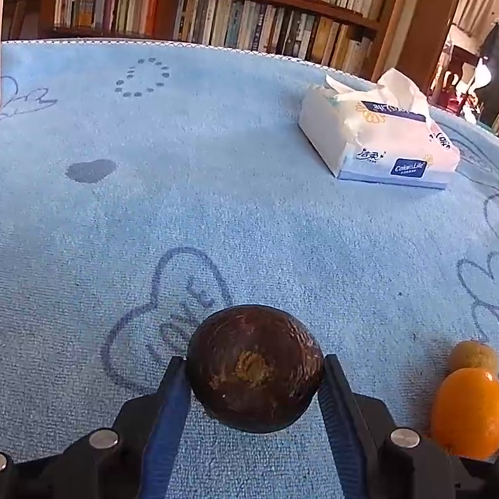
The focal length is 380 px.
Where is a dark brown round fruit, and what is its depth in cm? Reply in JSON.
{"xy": [256, 363], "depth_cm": 10.7}
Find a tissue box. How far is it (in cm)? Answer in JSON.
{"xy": [373, 158], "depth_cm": 27.2}
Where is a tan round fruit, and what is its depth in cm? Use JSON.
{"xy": [470, 352], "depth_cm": 16.3}
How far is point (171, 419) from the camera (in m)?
0.091
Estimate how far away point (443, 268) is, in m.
0.232
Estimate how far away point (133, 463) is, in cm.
6.9
